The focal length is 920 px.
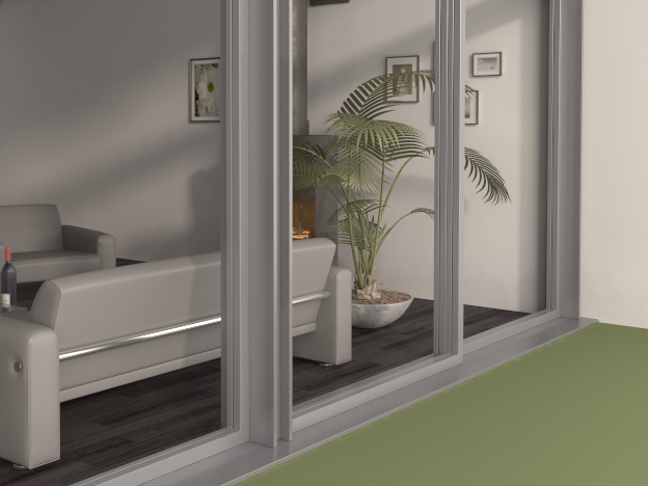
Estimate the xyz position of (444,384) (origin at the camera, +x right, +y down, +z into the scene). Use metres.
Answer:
(0.59, 0.70, 4.67)

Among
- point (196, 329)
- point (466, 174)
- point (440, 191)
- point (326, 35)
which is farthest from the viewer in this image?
point (326, 35)

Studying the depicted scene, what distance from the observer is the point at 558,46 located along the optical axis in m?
6.09

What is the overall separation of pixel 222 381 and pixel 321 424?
0.49 meters

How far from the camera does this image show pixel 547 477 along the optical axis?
3538 millimetres

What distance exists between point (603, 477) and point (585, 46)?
3451 mm

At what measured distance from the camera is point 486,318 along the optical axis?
6.38 metres

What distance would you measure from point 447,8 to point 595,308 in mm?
2489

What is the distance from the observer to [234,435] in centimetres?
373

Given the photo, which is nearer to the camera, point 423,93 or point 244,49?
point 244,49

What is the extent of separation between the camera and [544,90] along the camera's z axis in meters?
6.24

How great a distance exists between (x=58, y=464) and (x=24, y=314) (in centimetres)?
96

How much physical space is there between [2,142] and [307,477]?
779 cm

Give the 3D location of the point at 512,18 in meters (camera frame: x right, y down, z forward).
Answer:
(1.32, -1.57, 6.41)

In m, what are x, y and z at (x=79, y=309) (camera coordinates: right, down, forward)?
(-0.95, 0.26, 3.57)

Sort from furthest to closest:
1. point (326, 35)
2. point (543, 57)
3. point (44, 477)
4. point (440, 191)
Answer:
point (326, 35) → point (543, 57) → point (440, 191) → point (44, 477)

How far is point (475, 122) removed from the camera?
6.65 meters

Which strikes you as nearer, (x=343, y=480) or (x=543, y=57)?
(x=343, y=480)

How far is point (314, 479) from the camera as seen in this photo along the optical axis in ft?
11.4

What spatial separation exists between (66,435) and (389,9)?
4339mm

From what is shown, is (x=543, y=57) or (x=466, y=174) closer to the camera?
(x=543, y=57)

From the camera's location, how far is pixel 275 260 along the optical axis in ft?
12.0

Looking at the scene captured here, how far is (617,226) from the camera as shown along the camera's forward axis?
615 centimetres
